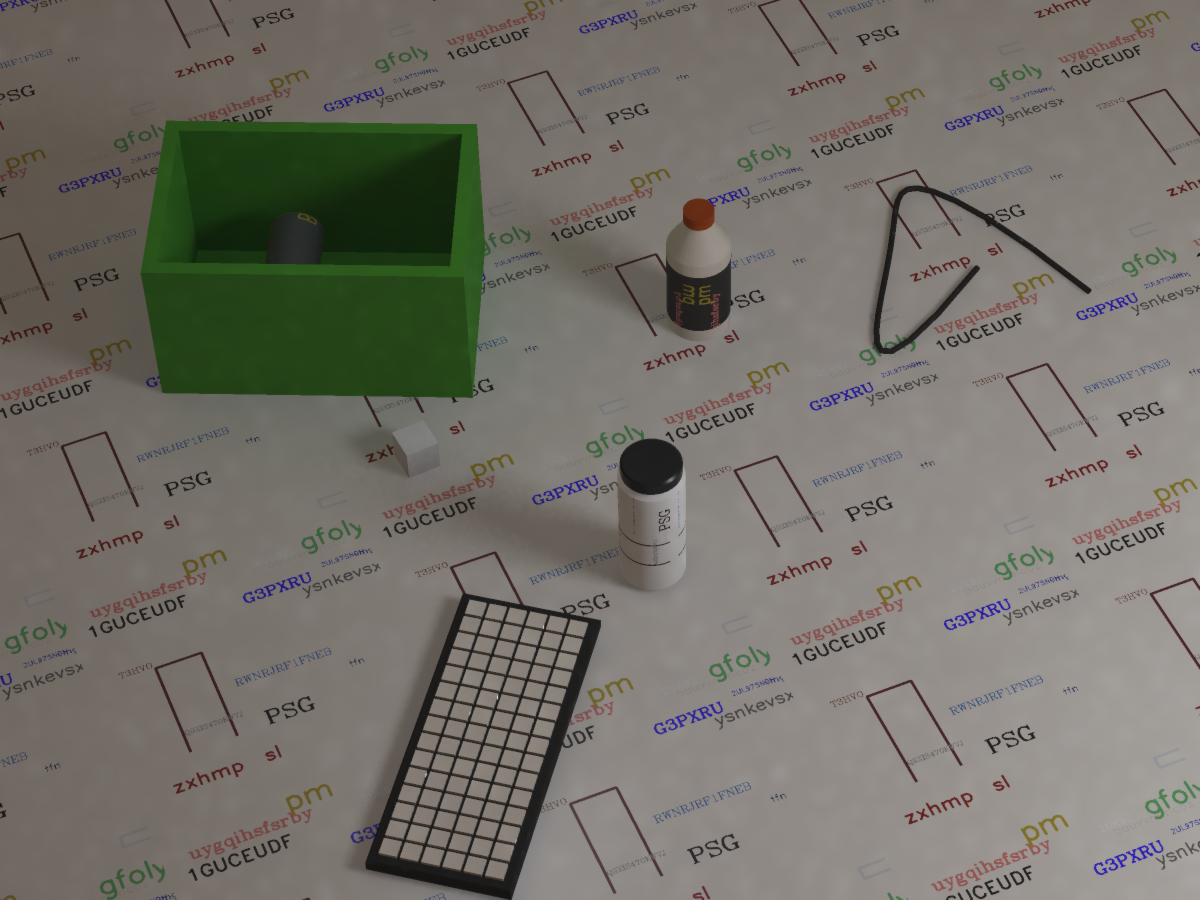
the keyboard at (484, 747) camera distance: 3.0 m
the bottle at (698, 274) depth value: 3.3 m
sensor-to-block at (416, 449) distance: 3.2 m
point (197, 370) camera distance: 3.3 m
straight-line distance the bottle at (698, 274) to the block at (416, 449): 0.3 m
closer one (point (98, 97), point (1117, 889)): point (1117, 889)
